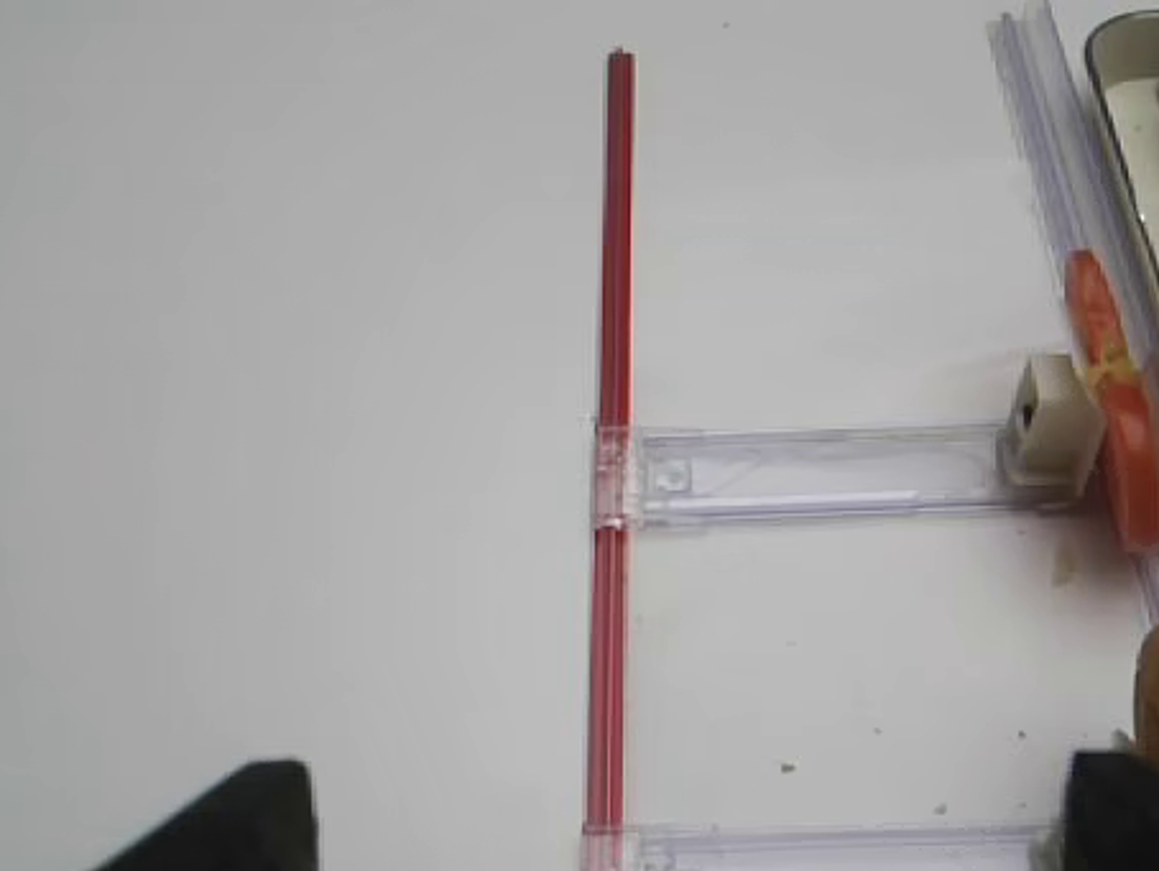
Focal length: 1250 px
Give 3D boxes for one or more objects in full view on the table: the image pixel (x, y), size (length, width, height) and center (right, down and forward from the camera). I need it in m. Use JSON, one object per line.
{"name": "clear plastic rail", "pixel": [1040, 448], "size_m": [0.151, 0.037, 0.045], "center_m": [0.079, -0.002, 0.385]}

